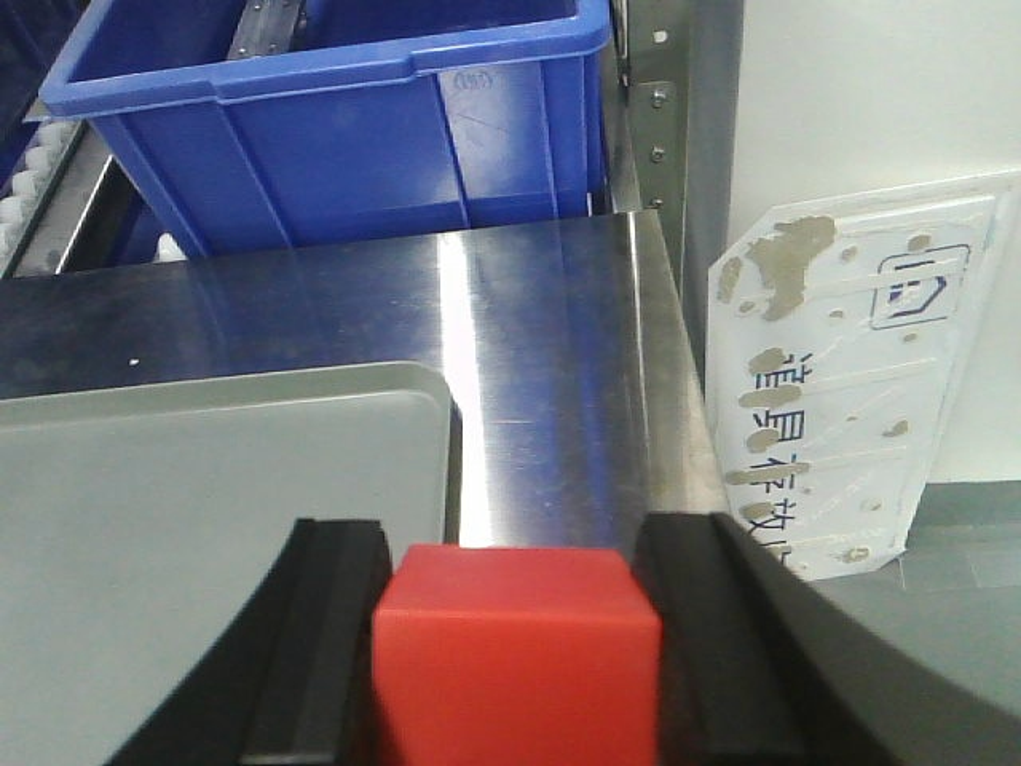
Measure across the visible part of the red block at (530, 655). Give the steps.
Physical span ≈ 3.3 cm
Endpoints: (374, 655), (659, 655)
Apparent span = 659 − 374 = 285 px
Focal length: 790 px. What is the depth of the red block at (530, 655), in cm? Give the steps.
Depth = focal length × physical span ÷ apparent span = 790 × 3.3 ÷ 285 = 9.1 cm
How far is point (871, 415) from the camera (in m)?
0.980
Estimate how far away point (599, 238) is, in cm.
53.8
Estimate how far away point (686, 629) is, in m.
0.090
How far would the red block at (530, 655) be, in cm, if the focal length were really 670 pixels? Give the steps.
Depth = focal length × physical span ÷ apparent span = 670 × 3.3 ÷ 285 = 7.8 cm
